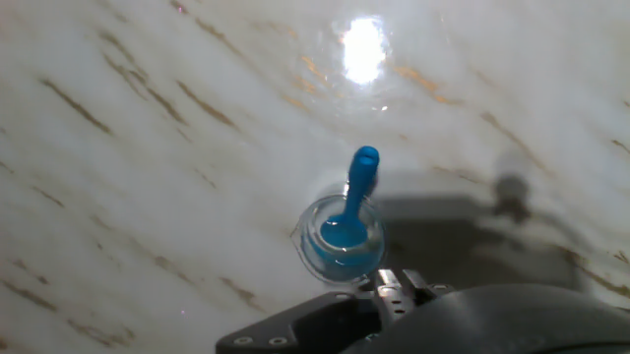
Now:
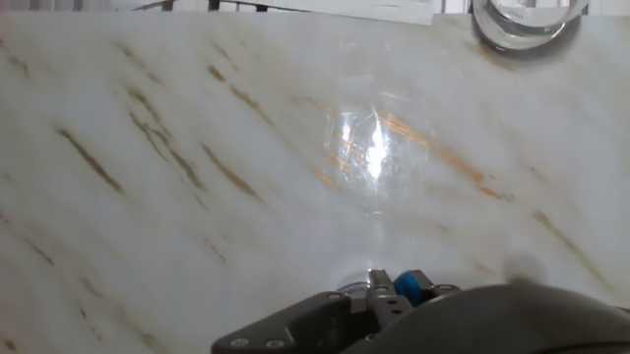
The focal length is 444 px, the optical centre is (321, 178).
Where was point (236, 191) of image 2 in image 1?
[215, 121]
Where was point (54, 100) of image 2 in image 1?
[30, 52]
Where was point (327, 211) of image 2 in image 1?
[299, 132]
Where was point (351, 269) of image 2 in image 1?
[327, 183]
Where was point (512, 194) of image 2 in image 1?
[463, 99]
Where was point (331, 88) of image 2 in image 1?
[290, 14]
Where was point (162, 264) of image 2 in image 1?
[160, 192]
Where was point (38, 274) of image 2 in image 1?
[52, 213]
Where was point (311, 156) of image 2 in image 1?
[279, 82]
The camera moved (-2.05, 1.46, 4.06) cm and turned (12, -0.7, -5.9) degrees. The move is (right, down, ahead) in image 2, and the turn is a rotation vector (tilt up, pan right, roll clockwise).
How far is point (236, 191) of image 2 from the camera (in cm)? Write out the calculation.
Match in image 1: (215, 121)
Lens distortion: small
Corrected for the turn = (215, 121) rotated by (-12, 0.7, 5.9) degrees = (223, 204)
Shift in x = 223 - 236 = -13 px
Pixels from centre = 223 - 321 = -98 px
Depth = (focal length * move right - pixels from centre * move ahead) / shift = (444 * (-2.05) - (-98) * 4.06) / (-13) = (-910.2 - (-397.88)) / (-13) = -512.32 / (-13) = 39.4 cm
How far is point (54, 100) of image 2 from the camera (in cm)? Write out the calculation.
Match in image 1: (30, 52)
Lens distortion: small
Corrected for the turn = (30, 52) rotated by (-12, 0.7, 5.9) degrees = (59, 121)
Shift in y = 121 - 100 = 21 px
Pixels from centre = 121 - 178 = -57 px
Depth = (focal length * move down - pixels from centre * move ahead) / shift = (444 * 1.46 - (-57) * 4.06) / 21 = (648.24 - (-231.42)) / 21 = 879.66 / 21 = 41.9 cm
